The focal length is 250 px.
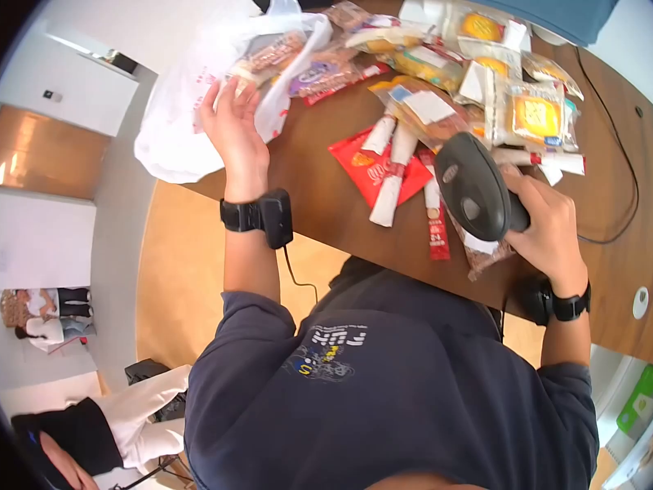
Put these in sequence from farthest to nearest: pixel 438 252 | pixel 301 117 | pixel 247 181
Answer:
1. pixel 301 117
2. pixel 438 252
3. pixel 247 181

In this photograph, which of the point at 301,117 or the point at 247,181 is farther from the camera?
the point at 301,117

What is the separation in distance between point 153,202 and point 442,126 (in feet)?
6.017

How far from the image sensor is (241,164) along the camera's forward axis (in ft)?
0.853

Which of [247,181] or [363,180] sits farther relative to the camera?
[363,180]

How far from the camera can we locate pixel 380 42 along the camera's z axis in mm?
287

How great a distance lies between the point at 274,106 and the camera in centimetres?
33.0

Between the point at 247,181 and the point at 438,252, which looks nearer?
the point at 247,181

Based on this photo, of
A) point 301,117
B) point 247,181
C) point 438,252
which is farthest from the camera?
point 301,117

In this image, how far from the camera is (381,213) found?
12.21 inches

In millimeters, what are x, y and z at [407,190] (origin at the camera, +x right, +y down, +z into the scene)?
(105, -72, 313)

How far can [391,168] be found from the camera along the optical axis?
30.5 cm

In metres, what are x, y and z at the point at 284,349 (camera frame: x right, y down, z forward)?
(-0.039, 0.094, 0.212)

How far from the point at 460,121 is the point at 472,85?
0.056 meters

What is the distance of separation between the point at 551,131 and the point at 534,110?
0.033 m

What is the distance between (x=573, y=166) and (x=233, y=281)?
448 mm

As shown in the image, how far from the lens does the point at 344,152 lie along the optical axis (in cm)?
33.6

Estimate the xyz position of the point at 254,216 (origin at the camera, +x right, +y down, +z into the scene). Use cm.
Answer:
(-8.5, -3.2, 28.6)

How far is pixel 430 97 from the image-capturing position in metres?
0.267

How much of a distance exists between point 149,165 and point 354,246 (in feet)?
1.344

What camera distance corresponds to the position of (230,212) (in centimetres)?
27.7

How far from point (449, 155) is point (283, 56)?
349 mm

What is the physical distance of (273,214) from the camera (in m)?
0.271
